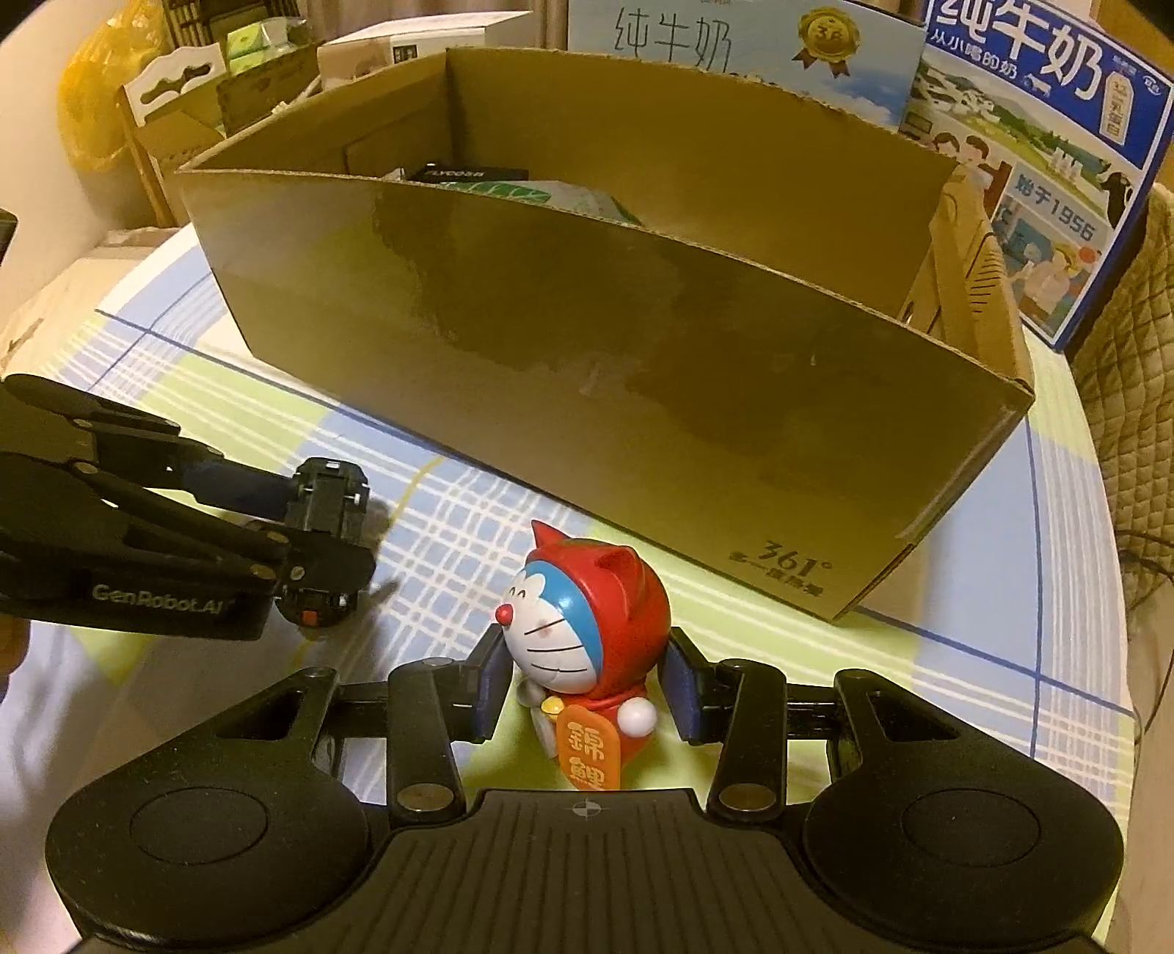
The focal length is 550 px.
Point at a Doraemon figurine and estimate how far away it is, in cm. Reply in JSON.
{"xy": [585, 610], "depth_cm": 11.6}
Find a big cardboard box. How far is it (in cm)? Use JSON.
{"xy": [772, 376], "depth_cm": 12.3}
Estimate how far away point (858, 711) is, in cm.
7.4
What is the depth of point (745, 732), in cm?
7.3
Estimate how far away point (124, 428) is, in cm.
14.0
